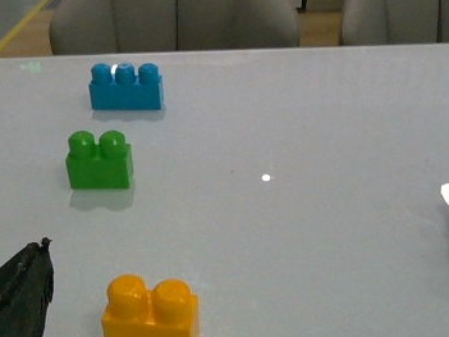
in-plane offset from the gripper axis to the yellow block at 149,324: left by 4.3 cm / down by 22.4 cm
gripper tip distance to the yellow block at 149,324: 27.8 cm
